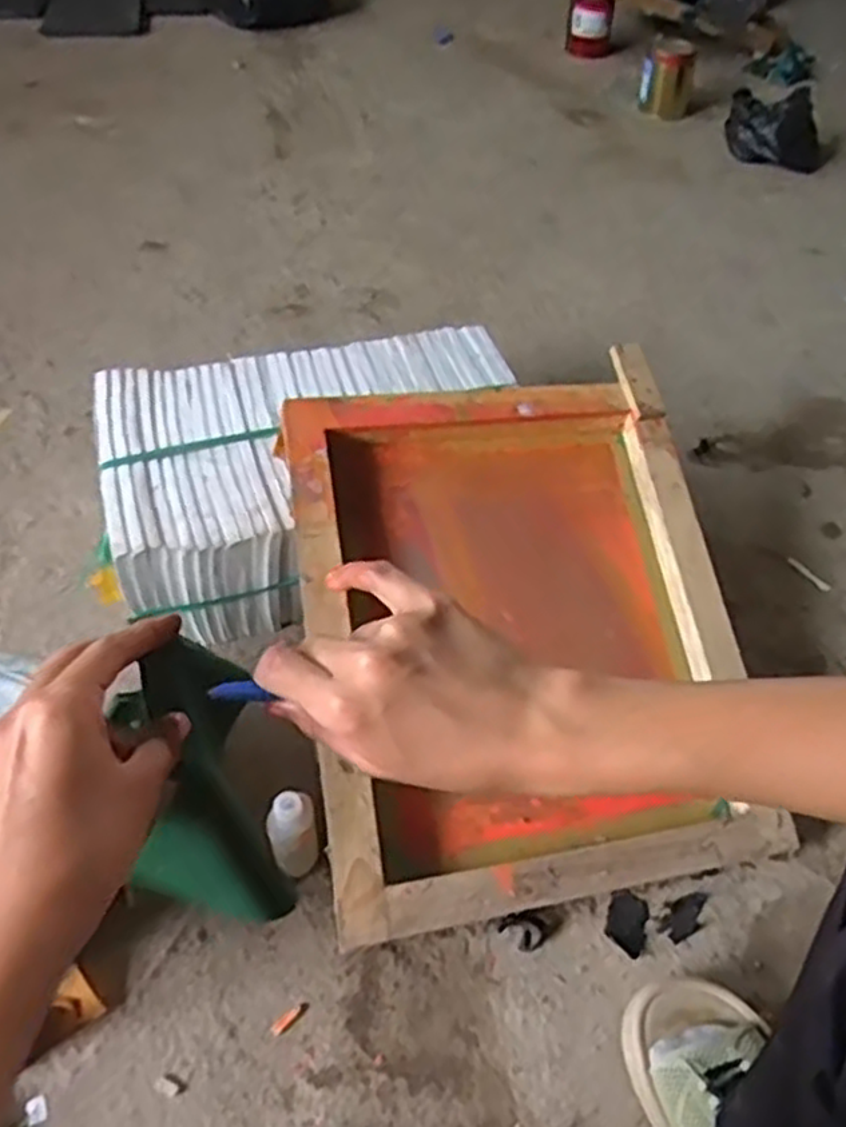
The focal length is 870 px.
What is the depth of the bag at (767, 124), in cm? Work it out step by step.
Edge pixels: (723, 130), (817, 130)
Real size ≈ 18.1 cm
Size in the image = 817 - 723 = 94 px
Depth = focal length × real size / size in the image = 870 × 18.1 / 94 = 167.5 cm
